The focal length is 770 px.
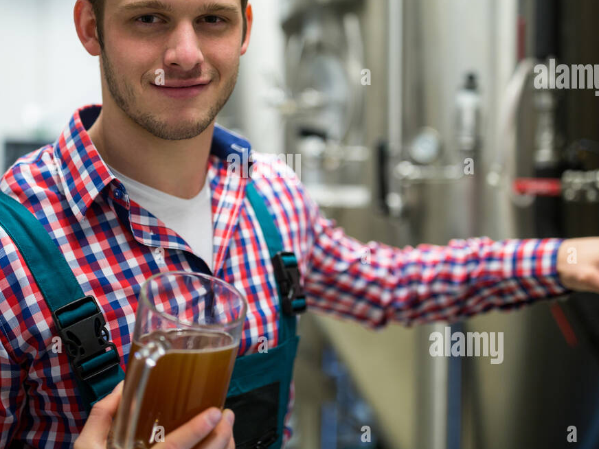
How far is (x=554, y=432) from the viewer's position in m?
2.10

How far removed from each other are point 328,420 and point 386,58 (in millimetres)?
2022

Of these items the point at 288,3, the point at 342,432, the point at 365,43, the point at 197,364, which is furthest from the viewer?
the point at 342,432

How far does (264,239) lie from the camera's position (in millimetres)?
1102

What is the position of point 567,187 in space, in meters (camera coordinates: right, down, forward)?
(0.66, -0.09, 1.93)

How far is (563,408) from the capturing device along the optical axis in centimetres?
207

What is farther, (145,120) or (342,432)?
(342,432)

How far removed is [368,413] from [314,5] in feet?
5.27

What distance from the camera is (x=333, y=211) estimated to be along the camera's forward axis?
304 centimetres

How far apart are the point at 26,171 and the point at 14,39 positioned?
6.96 m

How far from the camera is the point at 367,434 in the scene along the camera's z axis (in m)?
1.45

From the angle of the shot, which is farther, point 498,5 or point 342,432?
point 342,432

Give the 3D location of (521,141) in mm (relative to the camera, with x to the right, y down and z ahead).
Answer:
(567, -215, 1986)

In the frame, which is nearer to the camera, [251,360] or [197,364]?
[197,364]

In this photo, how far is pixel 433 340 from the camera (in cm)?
232

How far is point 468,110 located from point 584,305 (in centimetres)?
58

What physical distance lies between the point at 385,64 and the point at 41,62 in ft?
18.8

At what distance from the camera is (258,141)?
13.5ft

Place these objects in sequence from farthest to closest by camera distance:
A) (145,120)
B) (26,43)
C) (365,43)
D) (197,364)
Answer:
(26,43), (365,43), (145,120), (197,364)

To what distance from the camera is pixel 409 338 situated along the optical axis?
2.42 m

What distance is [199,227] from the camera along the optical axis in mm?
1041

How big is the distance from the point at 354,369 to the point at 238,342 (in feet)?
7.48

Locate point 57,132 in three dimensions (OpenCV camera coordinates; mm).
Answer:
(-2417, -921, 7513)
